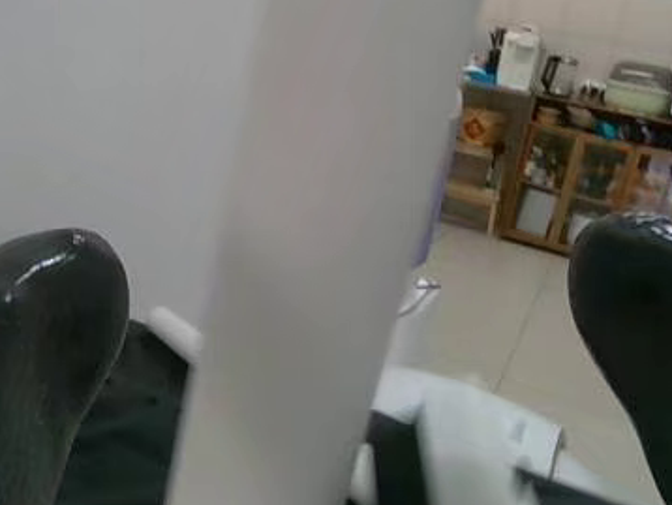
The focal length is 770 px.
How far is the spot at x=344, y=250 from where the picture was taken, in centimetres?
9.3 cm.
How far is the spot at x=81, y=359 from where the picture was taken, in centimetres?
9.0 cm.
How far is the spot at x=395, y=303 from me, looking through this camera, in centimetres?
10.1 cm.
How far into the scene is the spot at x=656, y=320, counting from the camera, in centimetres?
8.8 cm.
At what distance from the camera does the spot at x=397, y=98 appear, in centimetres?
10.4 cm.
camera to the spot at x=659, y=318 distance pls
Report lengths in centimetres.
8.8 cm.
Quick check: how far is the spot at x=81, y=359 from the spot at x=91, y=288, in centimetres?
0.9 cm.
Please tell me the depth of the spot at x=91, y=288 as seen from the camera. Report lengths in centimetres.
9.1 cm.
